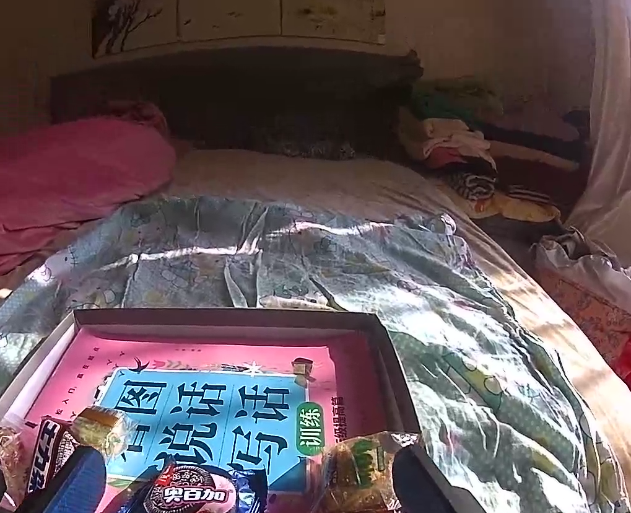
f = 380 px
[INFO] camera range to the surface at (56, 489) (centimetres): 6
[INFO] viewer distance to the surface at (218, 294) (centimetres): 43
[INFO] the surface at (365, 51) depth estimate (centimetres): 197
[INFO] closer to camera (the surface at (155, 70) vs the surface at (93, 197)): surface at (93, 197)
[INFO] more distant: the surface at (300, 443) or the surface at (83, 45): surface at (83, 45)
